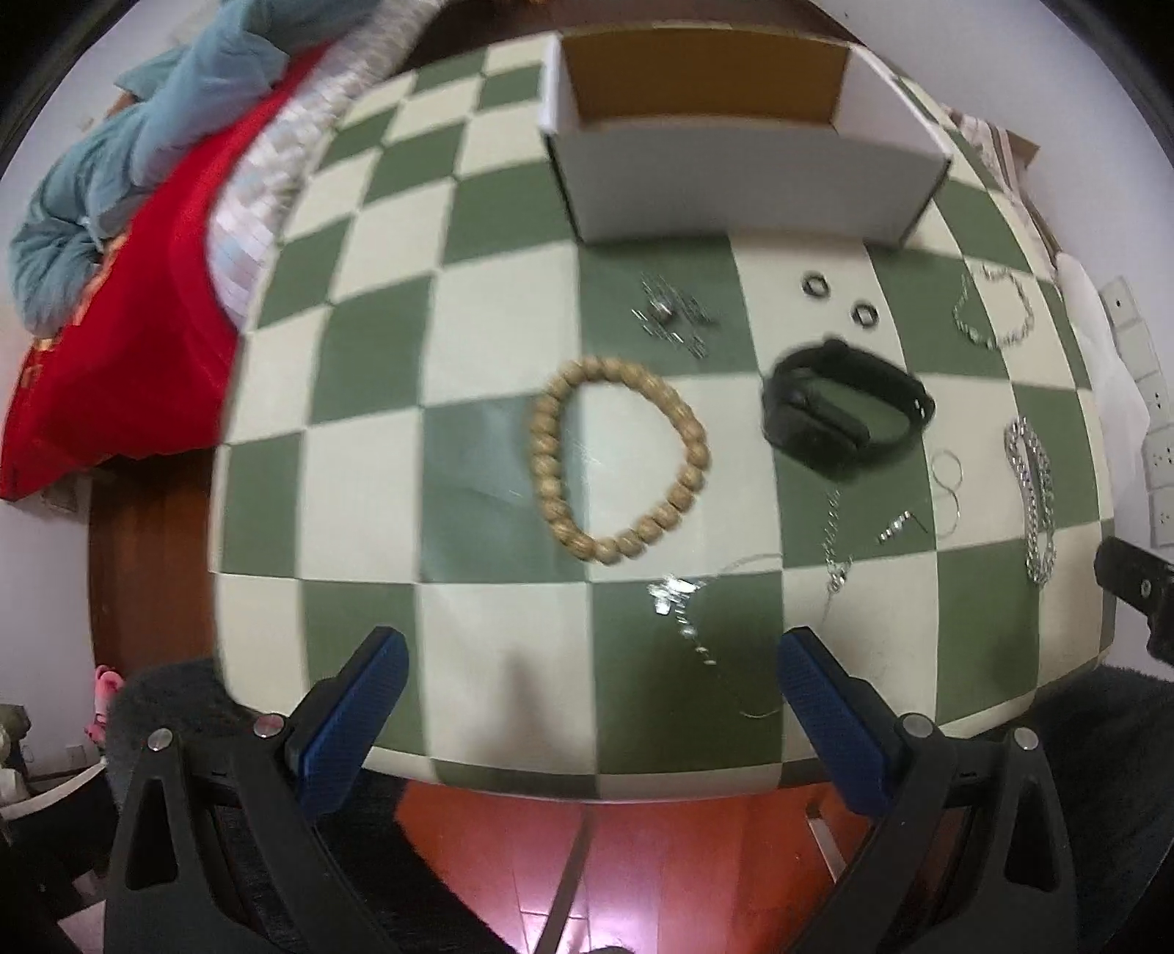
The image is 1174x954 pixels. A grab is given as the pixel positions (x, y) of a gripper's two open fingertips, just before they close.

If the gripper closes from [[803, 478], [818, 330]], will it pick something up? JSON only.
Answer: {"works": true}

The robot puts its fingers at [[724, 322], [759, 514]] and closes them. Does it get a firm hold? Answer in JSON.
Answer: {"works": false, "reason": "slips"}

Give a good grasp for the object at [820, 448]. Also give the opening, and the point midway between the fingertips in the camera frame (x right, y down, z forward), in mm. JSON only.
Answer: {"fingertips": [[806, 327], [875, 466]], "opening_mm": 66, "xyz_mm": [105, -44, 164]}

